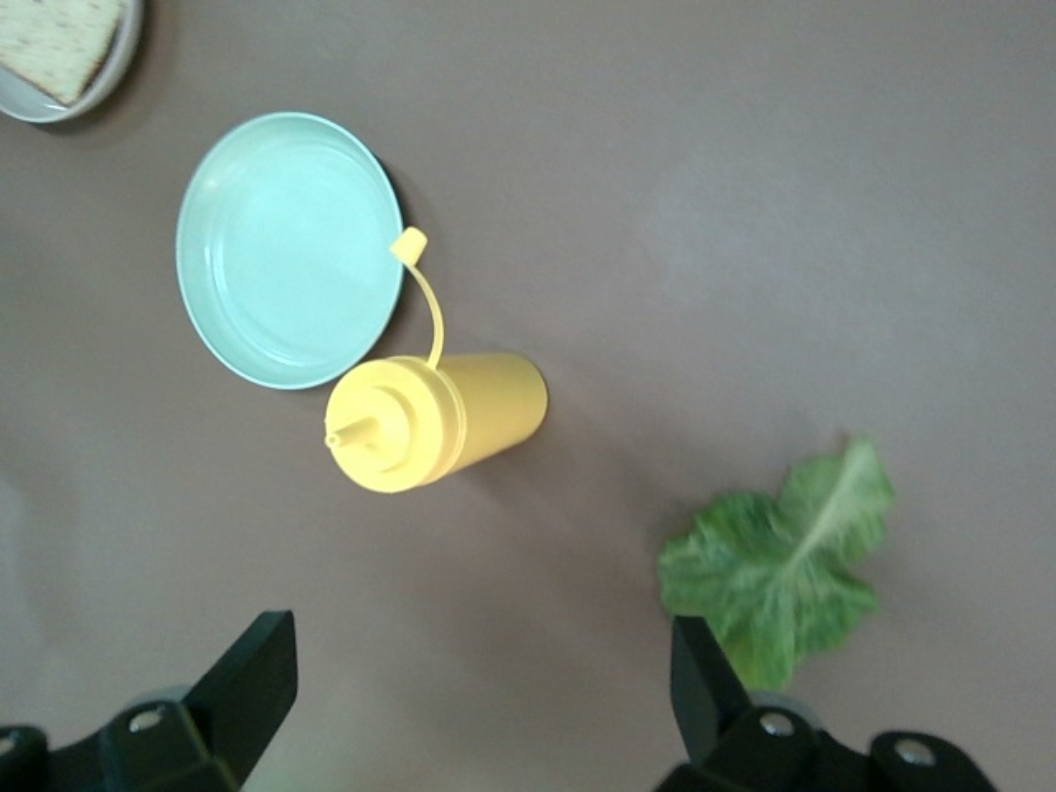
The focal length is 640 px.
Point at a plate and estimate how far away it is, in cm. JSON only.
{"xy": [291, 276], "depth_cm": 48.5}
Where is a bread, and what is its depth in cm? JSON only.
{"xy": [56, 42], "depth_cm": 52.4}
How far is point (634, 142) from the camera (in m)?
0.405
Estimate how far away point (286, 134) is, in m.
0.464
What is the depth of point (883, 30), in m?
0.358
